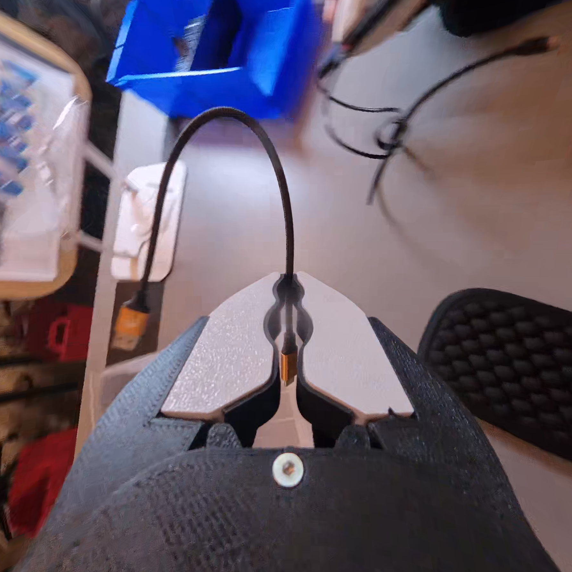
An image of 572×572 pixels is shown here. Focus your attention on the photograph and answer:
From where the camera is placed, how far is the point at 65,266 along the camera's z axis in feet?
1.10

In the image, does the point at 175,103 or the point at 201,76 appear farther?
the point at 175,103

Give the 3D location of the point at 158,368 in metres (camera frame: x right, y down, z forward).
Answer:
(-0.037, 0.024, 0.075)

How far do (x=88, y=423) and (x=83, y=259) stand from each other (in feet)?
5.75

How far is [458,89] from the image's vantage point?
31.4 centimetres

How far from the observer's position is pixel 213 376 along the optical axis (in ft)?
0.24

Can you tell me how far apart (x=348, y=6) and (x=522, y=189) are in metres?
0.25

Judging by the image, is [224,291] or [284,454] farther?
[224,291]

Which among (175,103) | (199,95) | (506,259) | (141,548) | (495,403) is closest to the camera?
(141,548)

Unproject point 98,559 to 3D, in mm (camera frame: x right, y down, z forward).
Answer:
(-29, 42, 39)

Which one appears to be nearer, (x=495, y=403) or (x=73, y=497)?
(x=73, y=497)

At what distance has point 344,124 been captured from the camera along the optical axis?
370 millimetres

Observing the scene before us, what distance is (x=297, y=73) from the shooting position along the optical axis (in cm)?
40.9

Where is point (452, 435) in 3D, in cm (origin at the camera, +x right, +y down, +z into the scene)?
(3.8, 3.5, 5.8)

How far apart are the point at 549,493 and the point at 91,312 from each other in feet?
6.15

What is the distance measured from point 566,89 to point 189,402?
1.456ft

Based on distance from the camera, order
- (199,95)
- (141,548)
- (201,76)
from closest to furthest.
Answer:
1. (141,548)
2. (201,76)
3. (199,95)

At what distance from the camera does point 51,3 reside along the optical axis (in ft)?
6.77

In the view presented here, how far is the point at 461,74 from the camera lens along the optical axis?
0.31 m

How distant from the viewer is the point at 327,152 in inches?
14.78

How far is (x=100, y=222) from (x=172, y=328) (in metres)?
1.70

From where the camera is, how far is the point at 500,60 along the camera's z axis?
0.30 m

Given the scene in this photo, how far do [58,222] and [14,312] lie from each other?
2.63 metres
